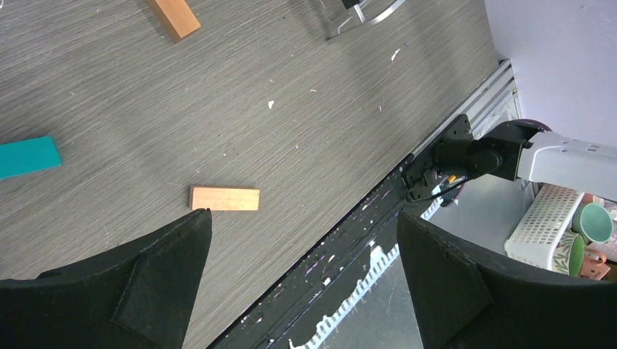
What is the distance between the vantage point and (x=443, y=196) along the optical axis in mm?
585

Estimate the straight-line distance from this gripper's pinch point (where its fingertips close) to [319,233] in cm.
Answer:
29.4

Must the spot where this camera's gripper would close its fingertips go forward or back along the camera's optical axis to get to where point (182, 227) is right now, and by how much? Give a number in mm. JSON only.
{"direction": "back", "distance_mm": 34}

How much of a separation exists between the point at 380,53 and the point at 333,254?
12.00 inches

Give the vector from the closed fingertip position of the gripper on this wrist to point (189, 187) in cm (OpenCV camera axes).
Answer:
(-12.4, -0.6, 18.4)

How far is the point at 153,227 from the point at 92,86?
0.143m

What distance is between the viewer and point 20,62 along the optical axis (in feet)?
0.823

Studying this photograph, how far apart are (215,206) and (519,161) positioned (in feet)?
1.325

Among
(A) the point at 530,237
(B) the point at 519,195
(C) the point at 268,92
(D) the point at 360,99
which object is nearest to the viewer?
(C) the point at 268,92

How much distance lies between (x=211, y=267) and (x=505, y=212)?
0.684 m

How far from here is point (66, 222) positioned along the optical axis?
0.277 metres

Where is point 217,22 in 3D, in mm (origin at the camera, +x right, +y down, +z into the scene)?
(-97, -164, 333)

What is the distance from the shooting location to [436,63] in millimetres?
544

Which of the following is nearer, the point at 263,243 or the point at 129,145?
the point at 129,145

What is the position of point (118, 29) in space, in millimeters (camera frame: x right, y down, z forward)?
(-174, -135, 285)

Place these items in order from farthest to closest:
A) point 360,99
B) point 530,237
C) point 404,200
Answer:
point 530,237, point 404,200, point 360,99

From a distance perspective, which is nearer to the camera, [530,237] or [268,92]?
[268,92]

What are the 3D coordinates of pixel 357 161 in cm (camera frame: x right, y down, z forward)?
(7.3, -2.3, 46.3)

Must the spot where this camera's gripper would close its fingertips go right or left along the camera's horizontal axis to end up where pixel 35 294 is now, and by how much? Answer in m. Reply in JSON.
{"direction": "left", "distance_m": 0.044}

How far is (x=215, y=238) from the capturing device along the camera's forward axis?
35.5 cm

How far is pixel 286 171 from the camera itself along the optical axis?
398 millimetres

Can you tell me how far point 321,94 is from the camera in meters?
0.416

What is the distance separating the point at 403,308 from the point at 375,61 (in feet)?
1.373

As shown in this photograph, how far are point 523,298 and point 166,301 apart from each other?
99 millimetres

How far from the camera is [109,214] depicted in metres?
0.295

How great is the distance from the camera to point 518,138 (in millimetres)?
435

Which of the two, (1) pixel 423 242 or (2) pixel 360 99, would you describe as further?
(2) pixel 360 99
